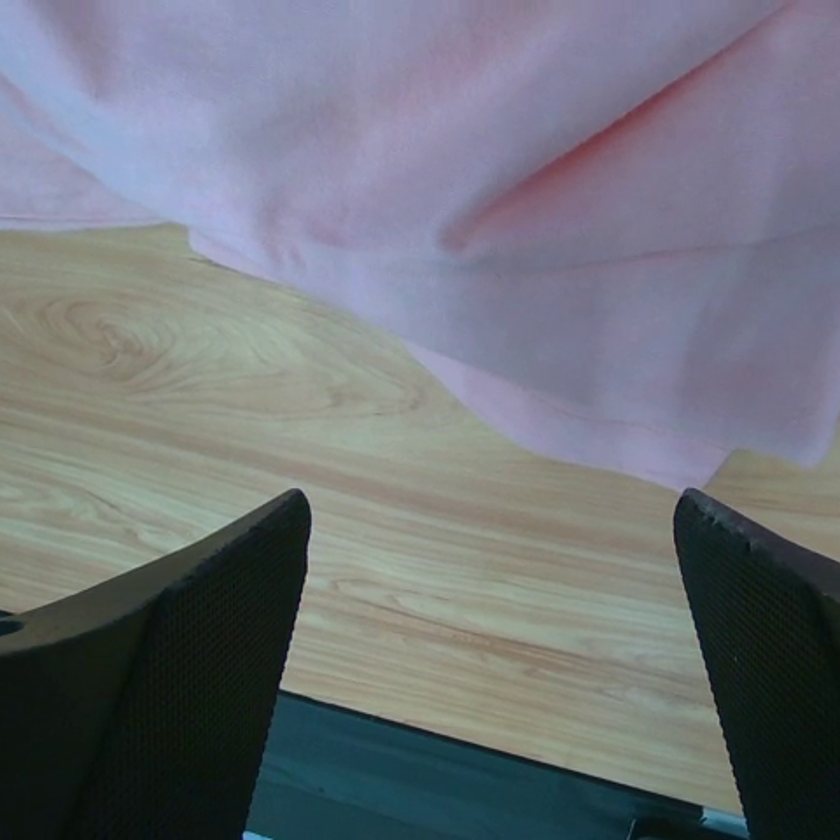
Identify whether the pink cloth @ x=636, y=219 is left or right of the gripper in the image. right
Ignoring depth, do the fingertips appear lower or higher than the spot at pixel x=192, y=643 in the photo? higher
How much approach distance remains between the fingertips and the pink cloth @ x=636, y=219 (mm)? 30
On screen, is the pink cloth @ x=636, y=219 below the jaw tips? no
